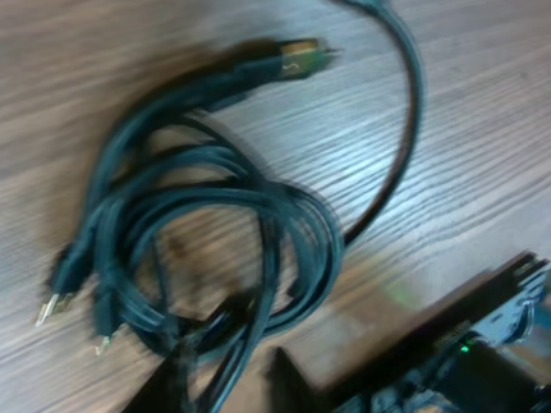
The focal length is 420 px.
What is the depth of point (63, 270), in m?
0.178
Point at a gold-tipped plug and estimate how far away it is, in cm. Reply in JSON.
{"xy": [306, 55], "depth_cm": 18.5}
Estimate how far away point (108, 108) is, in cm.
16.2
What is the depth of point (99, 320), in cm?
19.4
